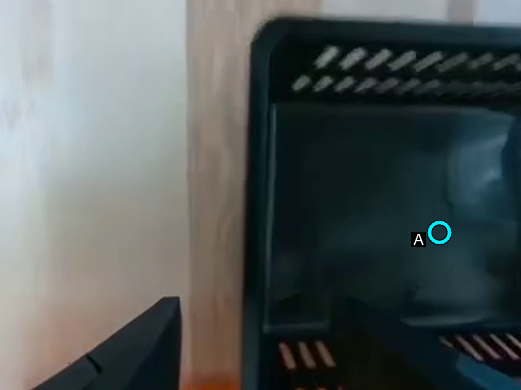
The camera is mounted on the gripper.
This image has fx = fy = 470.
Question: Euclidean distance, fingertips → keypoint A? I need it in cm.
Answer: 10.4 cm

